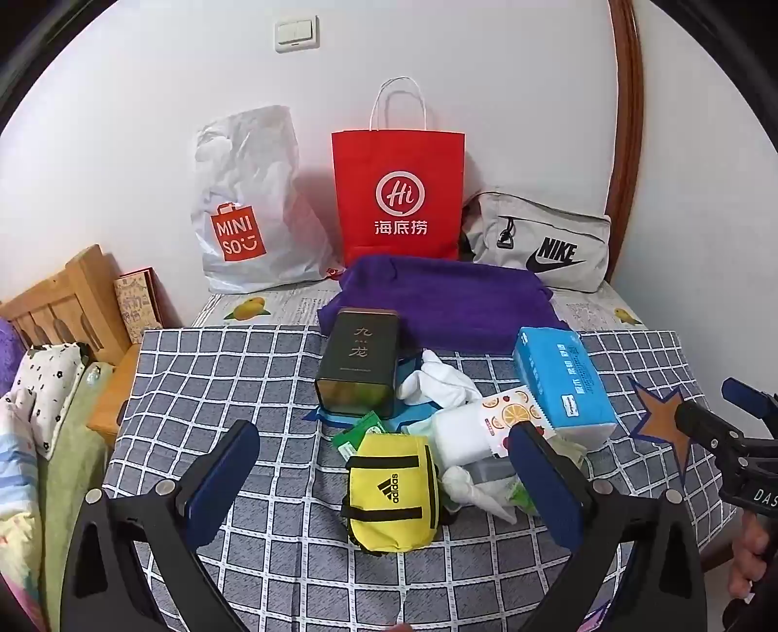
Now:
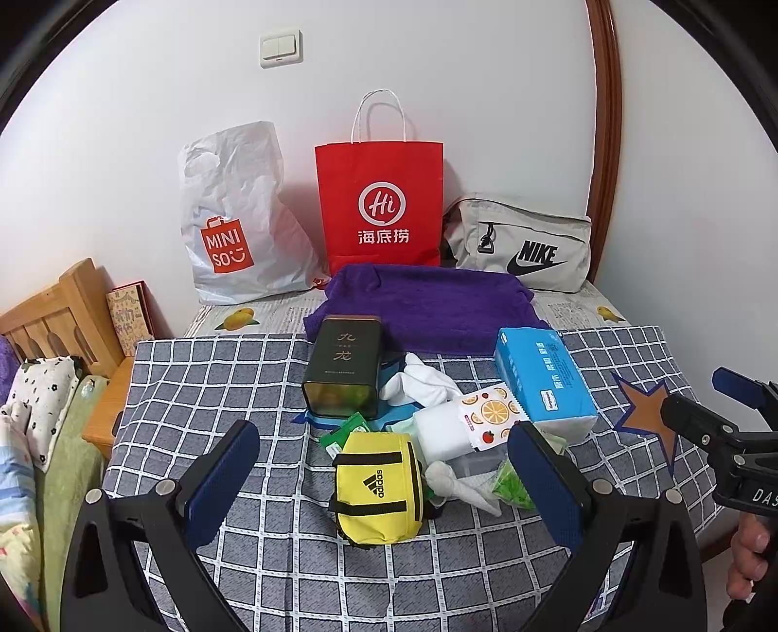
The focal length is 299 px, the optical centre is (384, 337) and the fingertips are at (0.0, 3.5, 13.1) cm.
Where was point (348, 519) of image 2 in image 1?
[361, 525]
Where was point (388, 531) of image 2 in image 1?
[402, 538]
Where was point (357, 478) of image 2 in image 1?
[371, 482]
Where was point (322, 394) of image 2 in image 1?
[336, 391]
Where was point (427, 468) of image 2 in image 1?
[444, 473]
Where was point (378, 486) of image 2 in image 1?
[393, 491]
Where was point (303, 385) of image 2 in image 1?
[316, 381]
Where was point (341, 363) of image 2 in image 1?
[356, 360]
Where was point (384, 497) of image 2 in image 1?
[399, 502]
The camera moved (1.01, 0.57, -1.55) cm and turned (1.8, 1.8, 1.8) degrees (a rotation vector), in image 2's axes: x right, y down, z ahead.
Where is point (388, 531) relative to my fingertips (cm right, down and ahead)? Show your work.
Match in image 1: (402, 538)
Lens distortion: too large to triangulate
Estimated depth ≈ 20.7 cm
Right of the camera ≈ 0.4 cm
Down from the camera ≈ 15.7 cm
From the fingertips = (right, down, depth) − fingertips = (0.4, 15.7, 20.7) − (0.0, 3.5, 13.1) = (0.4, 12.2, 7.6) cm
If I closed now, would that point be between the fingertips? no
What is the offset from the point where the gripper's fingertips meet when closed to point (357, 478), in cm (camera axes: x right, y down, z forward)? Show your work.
Match in image 1: (371, 482)
Lens distortion: small
Corrected for the turn = (371, 482) rotated by (-1.8, -1.8, -1.8) degrees = (366, 495)
Disparity in y = 495 − 478 = 17 px
Pixels from centre = 495 − 337 = 158 px
Depth = (focal length × move down − pixels from centre × move ahead) ÷ disparity = (299 × 0.57 − 158 × (-1.55)) ÷ 17 = (170.43 − (-244.9)) ÷ 17 = 415.33 ÷ 17 = 24.4 cm
Right of the camera ≈ -2.4 cm
Down from the camera ≈ 12.5 cm
From the fingertips = (right, down, depth) − fingertips = (-2.4, 12.5, 24.4) − (0.0, 3.5, 13.1) = (-2.4, 9.0, 11.3) cm
If I closed now, would that point be between the fingertips? no
